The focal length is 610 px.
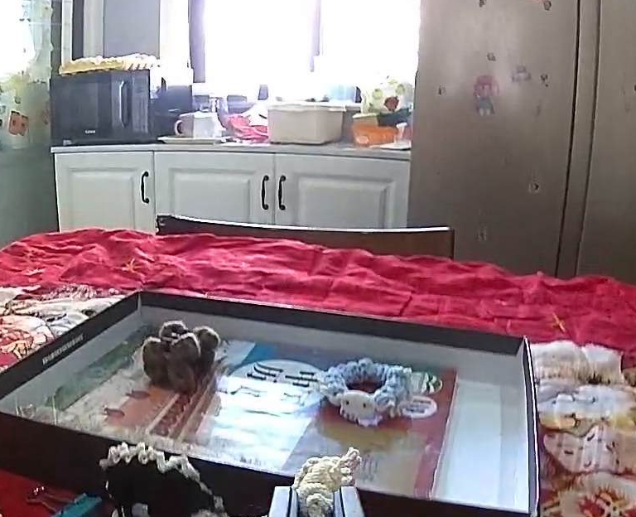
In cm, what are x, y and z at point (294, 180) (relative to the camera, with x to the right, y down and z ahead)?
(-7.5, -25.2, 197.3)

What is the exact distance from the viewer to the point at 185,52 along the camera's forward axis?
242.0 centimetres

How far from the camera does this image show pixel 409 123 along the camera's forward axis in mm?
1984

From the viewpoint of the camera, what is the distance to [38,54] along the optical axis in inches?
87.49

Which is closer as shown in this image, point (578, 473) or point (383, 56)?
point (578, 473)

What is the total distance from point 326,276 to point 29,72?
2.044 meters

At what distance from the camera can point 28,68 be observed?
7.169 ft

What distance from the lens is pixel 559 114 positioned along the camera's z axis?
138.5cm

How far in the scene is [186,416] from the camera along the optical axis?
1.221 feet

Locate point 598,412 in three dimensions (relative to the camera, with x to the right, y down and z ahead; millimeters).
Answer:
(198, 102, 393)

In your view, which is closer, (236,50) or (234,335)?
(234,335)

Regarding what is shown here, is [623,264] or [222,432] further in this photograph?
[623,264]

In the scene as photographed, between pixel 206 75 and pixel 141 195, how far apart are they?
25.28 inches

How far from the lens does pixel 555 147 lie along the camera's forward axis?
55.37 inches

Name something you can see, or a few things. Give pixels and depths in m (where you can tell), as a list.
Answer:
- blue clip [76,509]: 0.278 m
- dark fuzzy scrunchie [155,490]: 0.265 m
- box [31,437]: 0.295 m
- cream crocheted scrunchie [327,474]

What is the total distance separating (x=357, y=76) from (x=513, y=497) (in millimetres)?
2114

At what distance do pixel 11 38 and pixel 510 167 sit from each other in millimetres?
1868

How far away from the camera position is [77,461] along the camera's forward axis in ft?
0.946
